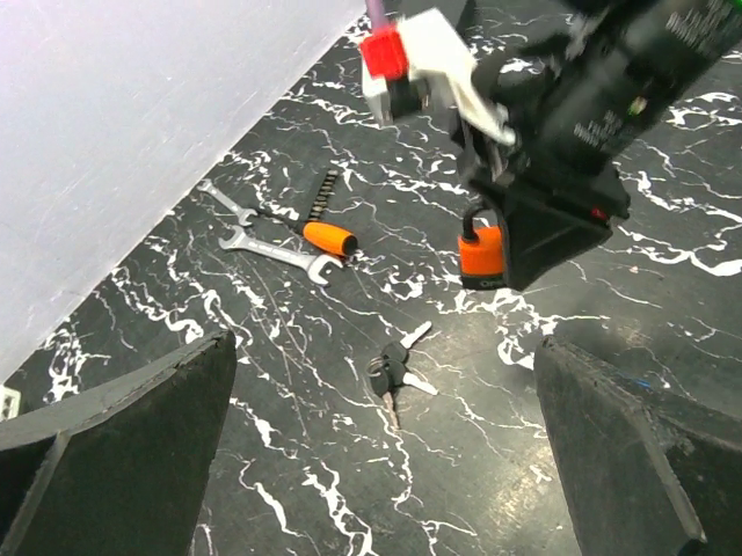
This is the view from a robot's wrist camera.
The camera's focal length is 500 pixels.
How far must I push the gripper forward so the fingertips line up with the orange padlock, in centimetres? Reply in plain English.
14.5 centimeters.

How far must the arm move sideways so the gripper is aligned with the key at pixel (394, 352), in centimetres? Reply in plain English.
Maybe 0.6 centimeters right.

Is the silver wrench at pixel (306, 261) within a radius of 90 centimeters around the gripper fingertips?
Yes.

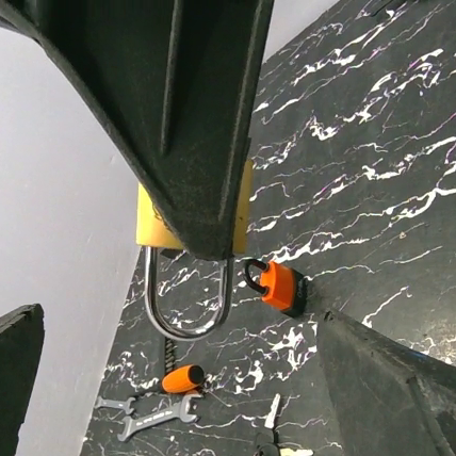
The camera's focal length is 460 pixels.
How far must I push the gripper forward so the fingertips line up with the key at pixel (289, 453), in centimetres? Reply in plain English.
3.8 centimeters.

How far must the arm move sideways so the gripper is aligned with the padlock at pixel (279, 288), in centimetres? Reply in plain English.
Maybe 9.1 centimeters right.

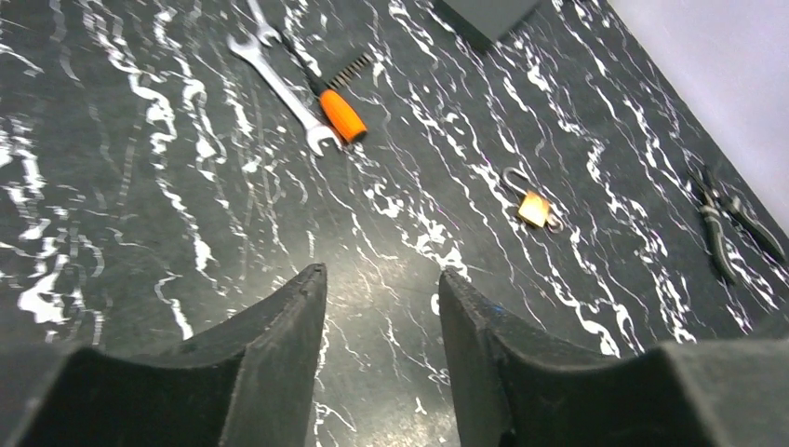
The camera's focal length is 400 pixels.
How far must I push the gripper forward so the fingertips line up with the padlock, in centimetres? Reply in plain English.
22.6 centimeters.

How far must the arm move sideways so the gripper is aligned with the padlock, in centimetres? Reply in plain English.
Maybe 17.3 centimeters right.

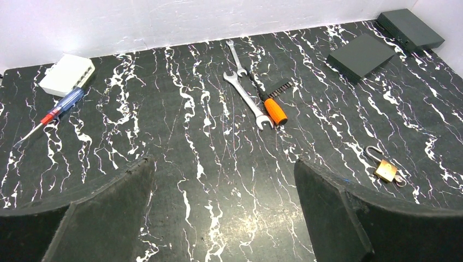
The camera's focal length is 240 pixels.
How far must I push the gripper forward so the fingertips line up with the padlock, in centimetres? Reply in plain English.
15.0 centimeters.

How far must the arm move sideways so the gripper is aligned with the padlock, in centimetres? Reply in plain English.
Maybe 30.8 centimeters right.

